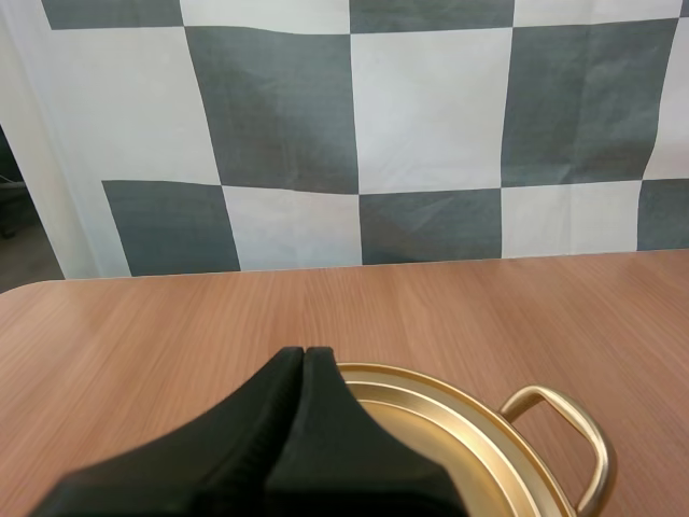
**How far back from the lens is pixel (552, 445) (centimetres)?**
25.9 cm

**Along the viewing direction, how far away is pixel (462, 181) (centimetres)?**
45.0 cm

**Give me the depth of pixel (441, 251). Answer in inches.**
18.4 in

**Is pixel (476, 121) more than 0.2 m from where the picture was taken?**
yes

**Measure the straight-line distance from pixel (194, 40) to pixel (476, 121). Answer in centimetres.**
28.8 cm

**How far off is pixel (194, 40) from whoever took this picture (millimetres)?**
395 mm

